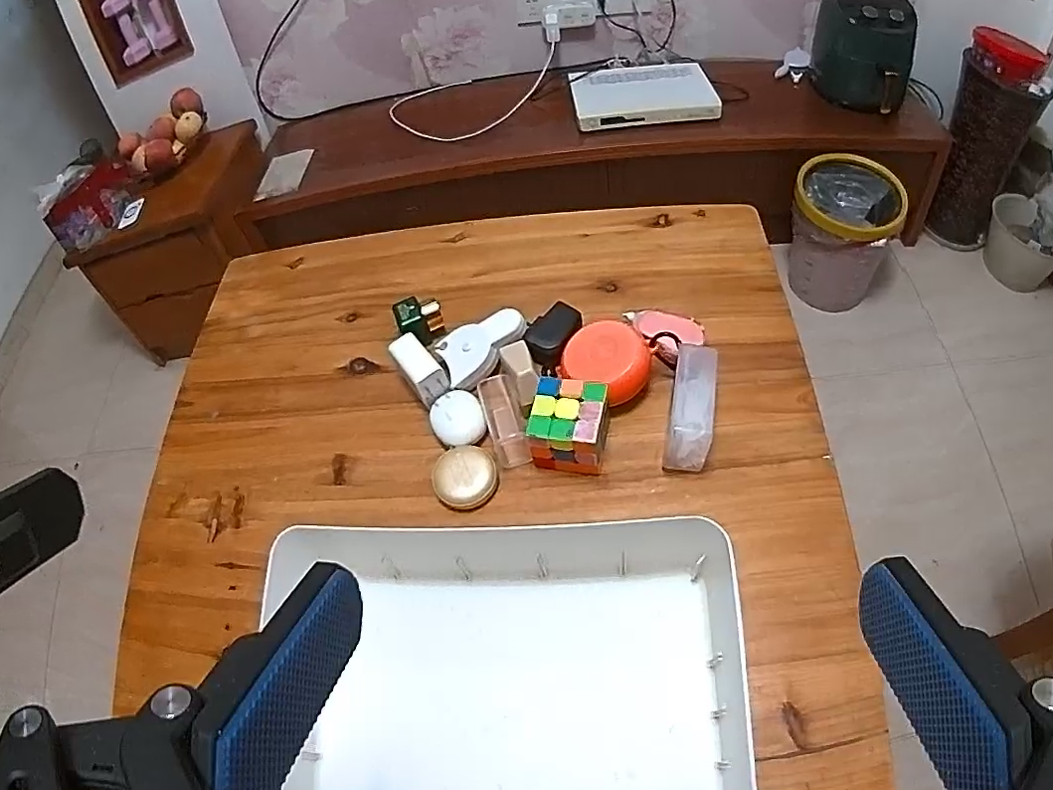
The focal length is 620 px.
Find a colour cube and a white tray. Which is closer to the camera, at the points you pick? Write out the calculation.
Colour cube: at (567, 426), depth ≈ 44.3 cm
White tray: at (534, 731), depth ≈ 36.8 cm
Compare the depths: 36.8 < 44.3
Answer: white tray
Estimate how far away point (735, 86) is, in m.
1.33
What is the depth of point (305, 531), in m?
0.37
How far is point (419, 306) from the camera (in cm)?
53.5
